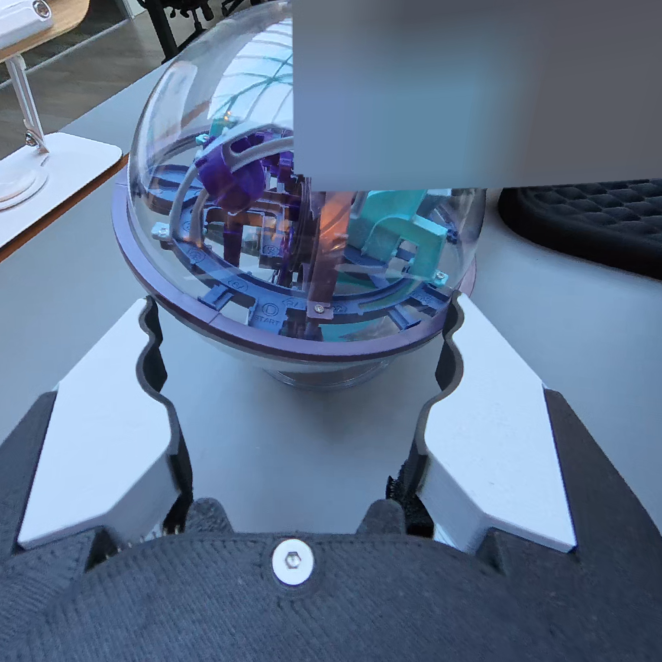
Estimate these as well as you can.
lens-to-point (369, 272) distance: 5 inches
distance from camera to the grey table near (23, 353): 10 inches
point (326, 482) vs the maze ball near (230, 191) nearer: the maze ball near (230, 191)
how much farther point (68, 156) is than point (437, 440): 13 inches
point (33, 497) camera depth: 2 inches
